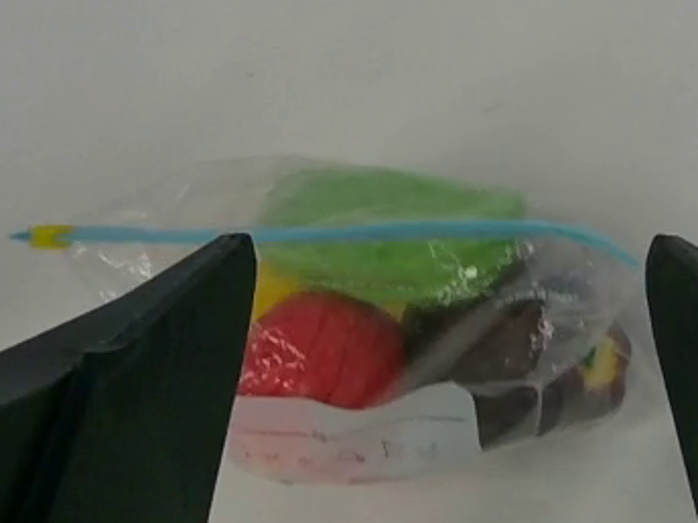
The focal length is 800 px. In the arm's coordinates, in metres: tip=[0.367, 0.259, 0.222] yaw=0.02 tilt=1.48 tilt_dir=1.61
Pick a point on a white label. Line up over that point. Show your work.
White label: pixel (358, 438)
Spot straight below the gripper: (601, 488)
Gap right in the image: about -0.065 m
Gap up in the image: about 0.001 m
Image right, in the arm's axes = (cos(yaw), sin(yaw)) = (cos(0.02), sin(0.02)) = (1.000, 0.020)
Image up, in the arm's axes = (-sin(yaw), cos(yaw)) = (-0.020, 1.000)
Move = gap right * image right + gap up * image up = -0.065 * (1.000, 0.020) + 0.001 * (-0.020, 1.000) = (-0.065, 0.000) m
Goal = tip + move = (0.367, 0.259) + (-0.065, 0.000) = (0.302, 0.259) m
Length of the move = sqrt((-0.065)^2 + 0.000^2) = 0.065 m
Lined up already (within 0.02 m)? 0.065 >= 0.02, so no
